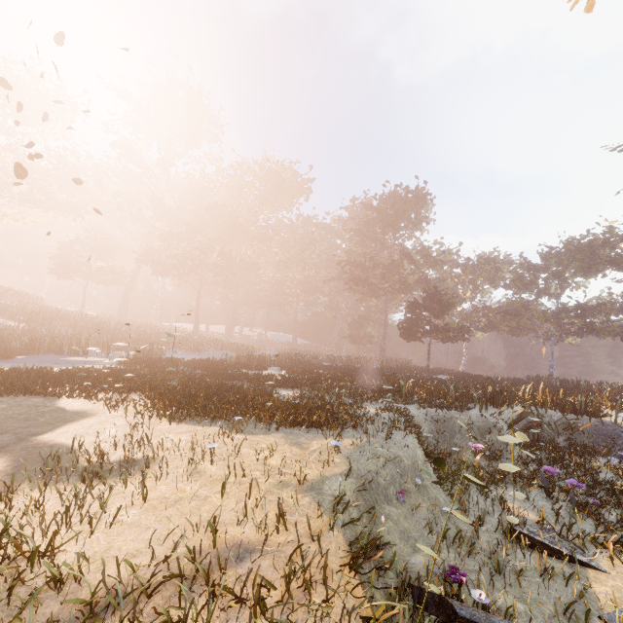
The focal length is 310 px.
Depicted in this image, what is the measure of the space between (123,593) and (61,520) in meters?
1.50

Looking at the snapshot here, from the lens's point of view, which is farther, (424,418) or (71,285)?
(71,285)

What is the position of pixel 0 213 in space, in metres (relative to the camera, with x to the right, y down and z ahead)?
(-41.87, -13.17, 41.94)

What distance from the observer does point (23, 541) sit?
3301 mm

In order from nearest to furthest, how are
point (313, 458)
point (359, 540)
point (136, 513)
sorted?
1. point (359, 540)
2. point (136, 513)
3. point (313, 458)

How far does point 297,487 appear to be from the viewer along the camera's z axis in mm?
4488

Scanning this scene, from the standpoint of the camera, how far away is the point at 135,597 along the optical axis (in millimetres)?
2977

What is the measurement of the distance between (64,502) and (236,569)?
2895 mm

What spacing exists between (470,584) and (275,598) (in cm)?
315

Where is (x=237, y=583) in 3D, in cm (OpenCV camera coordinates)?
(-76, 279, 320)

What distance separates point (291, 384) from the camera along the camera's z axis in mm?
15023

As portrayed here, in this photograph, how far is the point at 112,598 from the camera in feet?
9.66

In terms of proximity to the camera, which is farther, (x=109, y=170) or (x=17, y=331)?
(x=109, y=170)

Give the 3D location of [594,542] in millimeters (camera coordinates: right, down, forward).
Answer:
(5206, 4256, 5734)

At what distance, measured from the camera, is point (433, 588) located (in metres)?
3.67

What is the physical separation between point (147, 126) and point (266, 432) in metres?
60.3

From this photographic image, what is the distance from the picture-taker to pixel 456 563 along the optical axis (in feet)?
15.8

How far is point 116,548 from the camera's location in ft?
11.5

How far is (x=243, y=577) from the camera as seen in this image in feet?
10.8

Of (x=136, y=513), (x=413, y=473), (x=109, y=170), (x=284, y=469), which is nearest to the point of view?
(x=136, y=513)

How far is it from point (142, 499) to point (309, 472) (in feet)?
8.47

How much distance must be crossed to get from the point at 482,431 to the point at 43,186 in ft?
150

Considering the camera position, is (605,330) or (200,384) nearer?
(200,384)
